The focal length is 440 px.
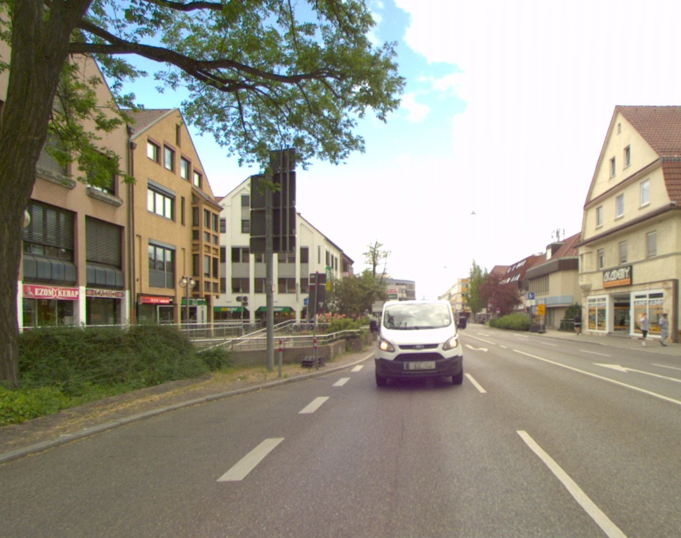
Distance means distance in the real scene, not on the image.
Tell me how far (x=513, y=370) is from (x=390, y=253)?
57679 millimetres

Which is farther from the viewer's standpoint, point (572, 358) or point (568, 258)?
point (568, 258)

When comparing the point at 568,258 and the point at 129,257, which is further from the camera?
the point at 568,258

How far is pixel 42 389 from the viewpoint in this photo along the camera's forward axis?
30.6ft

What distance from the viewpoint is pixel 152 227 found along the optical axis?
2830 cm

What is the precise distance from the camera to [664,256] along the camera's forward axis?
2151cm

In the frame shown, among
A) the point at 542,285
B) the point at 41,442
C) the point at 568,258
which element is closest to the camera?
the point at 41,442

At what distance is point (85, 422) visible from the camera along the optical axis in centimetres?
720

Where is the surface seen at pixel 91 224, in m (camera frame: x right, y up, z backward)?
(-11.63, 1.92, -23.80)

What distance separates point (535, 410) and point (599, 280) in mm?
27756

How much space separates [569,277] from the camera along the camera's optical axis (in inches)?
1801

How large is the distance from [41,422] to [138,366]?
388cm

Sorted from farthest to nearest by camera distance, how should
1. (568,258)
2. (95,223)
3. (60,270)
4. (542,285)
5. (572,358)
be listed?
(542,285) > (568,258) > (95,223) > (60,270) > (572,358)

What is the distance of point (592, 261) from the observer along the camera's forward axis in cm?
3080

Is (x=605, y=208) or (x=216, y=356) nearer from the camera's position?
(x=216, y=356)

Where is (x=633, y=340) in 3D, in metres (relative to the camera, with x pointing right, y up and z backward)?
(17.95, -4.24, -23.80)

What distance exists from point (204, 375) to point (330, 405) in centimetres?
432

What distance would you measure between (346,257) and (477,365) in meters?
52.1

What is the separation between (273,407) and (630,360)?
1315 cm

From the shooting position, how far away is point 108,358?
1082 centimetres

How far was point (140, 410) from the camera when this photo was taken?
8.19 meters

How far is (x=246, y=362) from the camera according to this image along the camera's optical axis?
13.6 meters

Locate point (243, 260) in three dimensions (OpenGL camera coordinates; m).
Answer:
(-10.08, 0.57, -51.02)
